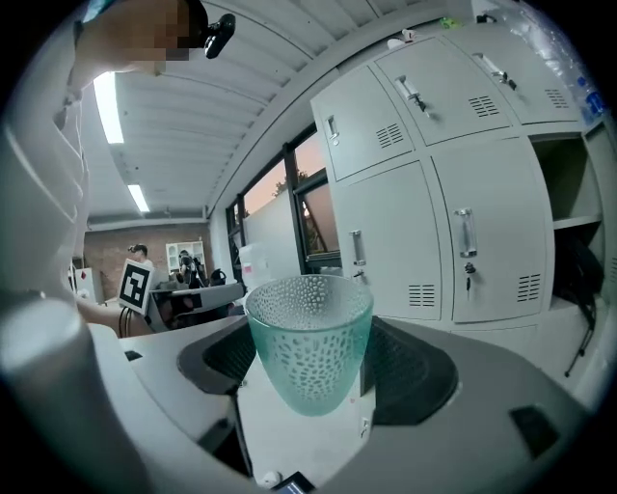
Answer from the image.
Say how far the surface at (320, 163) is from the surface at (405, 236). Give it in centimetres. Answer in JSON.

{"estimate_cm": 141.0}

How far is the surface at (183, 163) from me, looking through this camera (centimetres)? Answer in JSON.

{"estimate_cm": 174.9}

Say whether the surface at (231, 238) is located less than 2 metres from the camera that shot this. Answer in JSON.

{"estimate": false}

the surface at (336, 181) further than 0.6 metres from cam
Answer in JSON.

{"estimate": false}

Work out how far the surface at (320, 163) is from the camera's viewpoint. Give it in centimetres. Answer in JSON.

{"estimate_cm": 144.8}

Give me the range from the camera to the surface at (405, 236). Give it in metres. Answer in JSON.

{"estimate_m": 0.340}

